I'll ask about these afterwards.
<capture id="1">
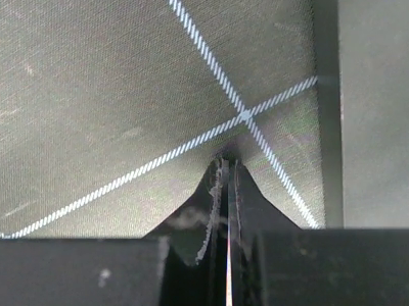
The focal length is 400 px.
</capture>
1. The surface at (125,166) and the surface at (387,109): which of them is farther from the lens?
surface at (125,166)
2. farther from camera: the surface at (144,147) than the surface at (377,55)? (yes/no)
Yes.
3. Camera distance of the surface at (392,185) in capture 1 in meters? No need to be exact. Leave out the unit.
0.13
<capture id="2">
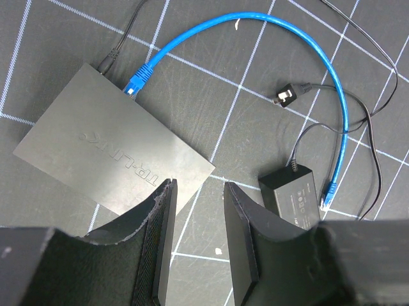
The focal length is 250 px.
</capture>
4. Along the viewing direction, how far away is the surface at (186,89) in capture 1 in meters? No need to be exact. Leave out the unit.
0.14
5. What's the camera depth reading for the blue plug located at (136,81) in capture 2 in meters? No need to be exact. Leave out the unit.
0.23
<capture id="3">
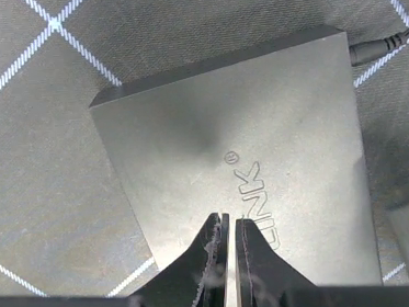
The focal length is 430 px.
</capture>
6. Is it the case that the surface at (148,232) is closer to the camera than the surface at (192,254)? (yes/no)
No.
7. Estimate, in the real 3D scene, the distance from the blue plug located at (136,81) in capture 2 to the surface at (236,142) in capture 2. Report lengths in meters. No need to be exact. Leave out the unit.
0.13
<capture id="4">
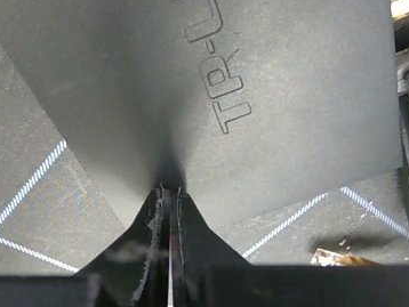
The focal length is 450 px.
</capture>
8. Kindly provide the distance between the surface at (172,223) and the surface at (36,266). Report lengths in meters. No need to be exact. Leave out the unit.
0.12
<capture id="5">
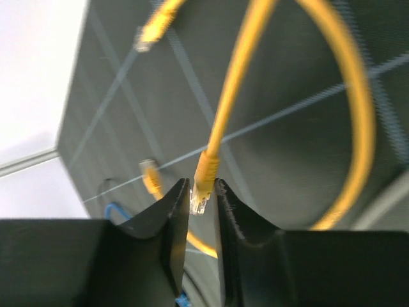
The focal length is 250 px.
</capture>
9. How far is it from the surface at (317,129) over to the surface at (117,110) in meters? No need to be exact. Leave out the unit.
0.26
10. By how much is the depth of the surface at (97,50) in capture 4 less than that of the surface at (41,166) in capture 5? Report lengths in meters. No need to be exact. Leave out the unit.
0.67
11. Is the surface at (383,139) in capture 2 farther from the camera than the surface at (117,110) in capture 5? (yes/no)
Yes.
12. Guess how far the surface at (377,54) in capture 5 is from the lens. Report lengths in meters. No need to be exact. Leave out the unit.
0.10
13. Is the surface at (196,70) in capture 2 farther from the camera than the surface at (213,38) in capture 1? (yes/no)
Yes.
